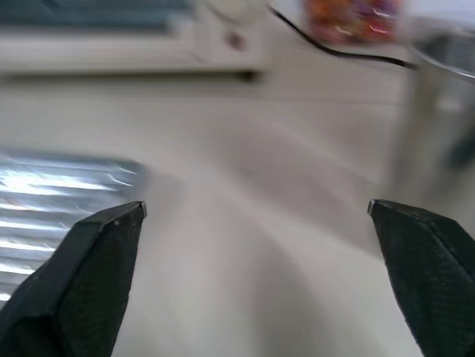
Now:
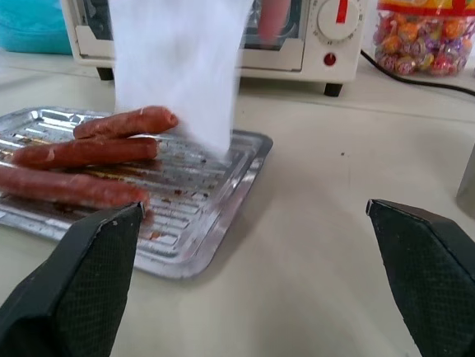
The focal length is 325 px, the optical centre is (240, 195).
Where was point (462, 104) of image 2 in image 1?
[395, 80]
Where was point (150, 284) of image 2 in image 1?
out of view
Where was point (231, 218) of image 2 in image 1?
hidden
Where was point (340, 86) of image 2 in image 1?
[255, 70]
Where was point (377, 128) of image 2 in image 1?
[294, 125]
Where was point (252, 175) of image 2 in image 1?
hidden
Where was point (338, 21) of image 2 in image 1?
out of view
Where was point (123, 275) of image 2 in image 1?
on the gripper
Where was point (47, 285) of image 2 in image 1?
on the gripper
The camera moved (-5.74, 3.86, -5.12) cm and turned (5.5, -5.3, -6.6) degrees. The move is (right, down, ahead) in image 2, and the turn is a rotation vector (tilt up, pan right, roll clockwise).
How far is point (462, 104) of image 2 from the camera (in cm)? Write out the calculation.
Match in image 1: (395, 80)
Lens distortion: small
Corrected for the turn = (395, 80) rotated by (-5.5, 5.3, 6.6) degrees = (440, 130)
Parallax in y = 130 - 104 = 26 px
Pixels from centre = 130 - 195 = -65 px
Depth = (focal length * move down - pixels from centre * move ahead) / parallax = (325 * 3.86 - (-65) * (-5.12)) / 26 = (1254.5 - 332.8) / 26 = 921.7 / 26 = 35.5 cm
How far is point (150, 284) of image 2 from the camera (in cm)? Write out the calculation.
Match in image 1: out of view, so can't triangulate
Depth ~ 13.9 cm
